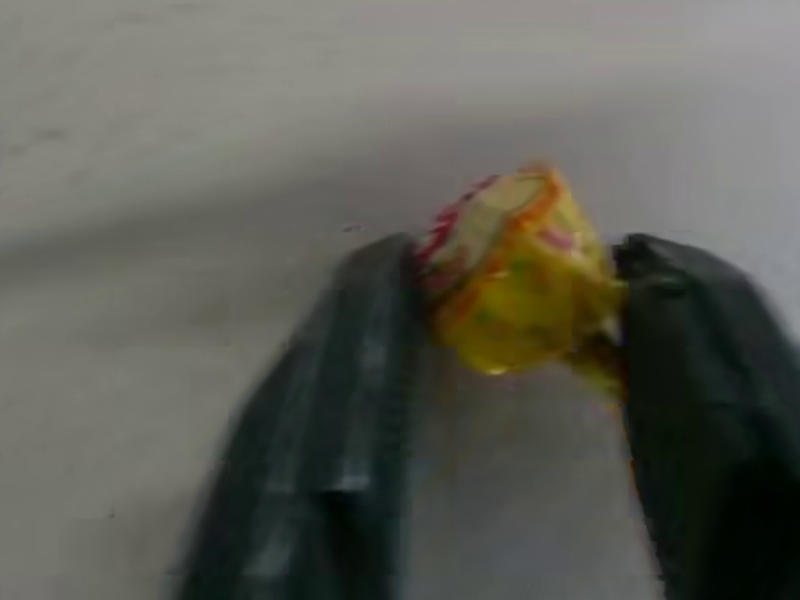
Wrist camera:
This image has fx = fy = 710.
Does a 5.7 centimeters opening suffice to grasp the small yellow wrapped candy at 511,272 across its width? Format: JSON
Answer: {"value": true}
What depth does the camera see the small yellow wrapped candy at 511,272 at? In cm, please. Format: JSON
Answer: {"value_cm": 8.8}
